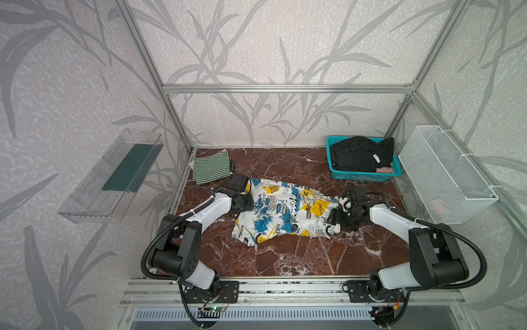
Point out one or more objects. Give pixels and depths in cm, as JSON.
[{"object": "green white striped shirt", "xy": [206, 169], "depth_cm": 110.3}, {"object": "teal plastic laundry basket", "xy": [384, 174], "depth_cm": 103.0}, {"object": "white wire mesh basket", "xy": [453, 190], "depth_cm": 63.5}, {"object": "black garment", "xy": [360, 154], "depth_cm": 106.6}, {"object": "aluminium frame crossbar", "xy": [167, 88], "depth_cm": 95.7}]
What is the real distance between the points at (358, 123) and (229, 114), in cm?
72.8
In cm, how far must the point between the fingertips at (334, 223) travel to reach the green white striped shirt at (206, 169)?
71.2
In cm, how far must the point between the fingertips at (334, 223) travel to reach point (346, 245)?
10.1
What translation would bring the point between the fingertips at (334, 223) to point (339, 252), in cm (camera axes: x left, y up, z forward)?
-0.7, -10.6, -5.9
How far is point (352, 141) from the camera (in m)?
1.150
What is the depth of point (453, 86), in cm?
78.8
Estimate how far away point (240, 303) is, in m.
0.738
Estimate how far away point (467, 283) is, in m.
0.435
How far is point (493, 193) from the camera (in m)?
0.604
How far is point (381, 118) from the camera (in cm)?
113.4
